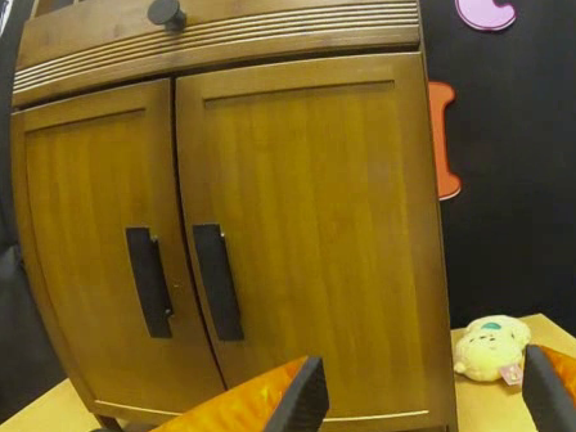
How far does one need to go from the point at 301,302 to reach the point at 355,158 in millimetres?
188

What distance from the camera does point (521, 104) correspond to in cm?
90.5

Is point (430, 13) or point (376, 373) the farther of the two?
point (430, 13)

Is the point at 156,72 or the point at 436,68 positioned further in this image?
the point at 436,68

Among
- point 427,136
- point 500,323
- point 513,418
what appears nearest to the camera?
point 427,136

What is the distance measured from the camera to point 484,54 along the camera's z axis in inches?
35.95

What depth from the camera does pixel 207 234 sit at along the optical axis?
17.03 inches

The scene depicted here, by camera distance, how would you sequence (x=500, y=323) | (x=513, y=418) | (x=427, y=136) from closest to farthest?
(x=427, y=136) < (x=513, y=418) < (x=500, y=323)

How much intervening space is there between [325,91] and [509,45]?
2.628 feet

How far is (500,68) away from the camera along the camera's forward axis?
0.907 meters

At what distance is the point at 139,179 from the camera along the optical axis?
0.471 m

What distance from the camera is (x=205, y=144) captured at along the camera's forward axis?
0.447 metres

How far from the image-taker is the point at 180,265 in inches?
18.83

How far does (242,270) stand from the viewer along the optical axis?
18.16 inches

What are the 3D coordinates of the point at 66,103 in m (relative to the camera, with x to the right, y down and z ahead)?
(-0.304, -0.151, 0.475)

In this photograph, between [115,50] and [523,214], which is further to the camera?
[523,214]

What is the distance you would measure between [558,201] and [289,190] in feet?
2.776

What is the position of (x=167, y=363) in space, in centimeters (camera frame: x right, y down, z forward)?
(-17.2, 21.9, 51.2)

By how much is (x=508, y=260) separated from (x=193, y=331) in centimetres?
84.2

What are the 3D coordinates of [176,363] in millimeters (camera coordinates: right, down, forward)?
(-159, 217, 509)

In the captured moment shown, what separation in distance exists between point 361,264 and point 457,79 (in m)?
0.766

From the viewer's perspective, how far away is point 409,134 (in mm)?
398

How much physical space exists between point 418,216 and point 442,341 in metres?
0.171
